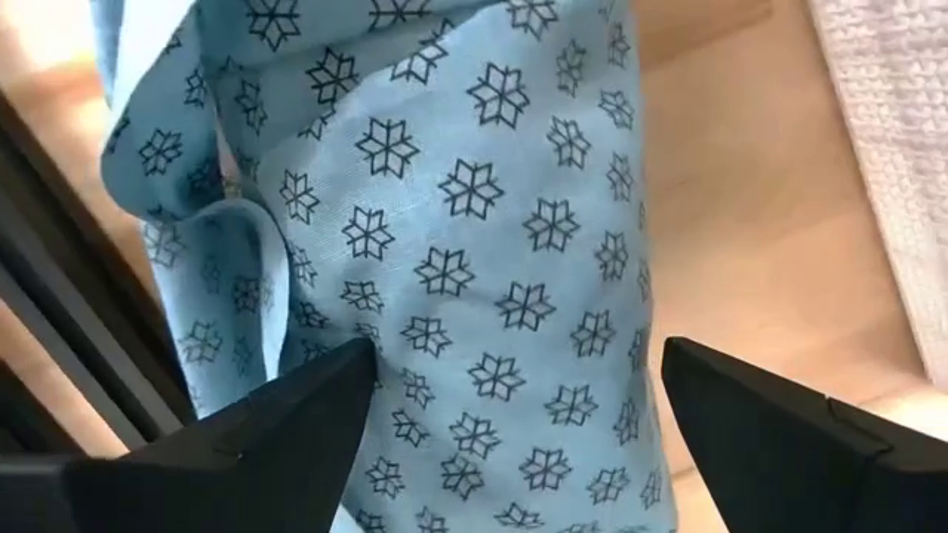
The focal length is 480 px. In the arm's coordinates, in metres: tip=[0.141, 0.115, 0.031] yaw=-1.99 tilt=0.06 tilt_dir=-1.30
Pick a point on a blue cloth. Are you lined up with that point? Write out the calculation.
Blue cloth: at (461, 222)
Going straight down, the gripper lands at: (522, 354)
Offset right in the picture ≈ -0.013 m
Offset up in the picture ≈ 0.032 m
Picture right, in the arm's axes = (cos(yaw), sin(yaw)) = (cos(-1.99), sin(-1.99)) = (-0.407, -0.913)
Picture up, in the arm's axes = (-sin(yaw), cos(yaw)) = (0.913, -0.407)
Move = offset right × picture right + offset up × picture up = -0.013 × (-0.407, -0.913) + 0.032 × (0.913, -0.407) = (0.035, -0.001) m
Target = tip + move = (0.141, 0.115) + (0.035, -0.001) = (0.176, 0.114) m
Length of the move = √(0.035² + (-0.001)²) = 0.035 m
Lined up (within 0.02 m)? 0.035 ≥ 0.02, so no
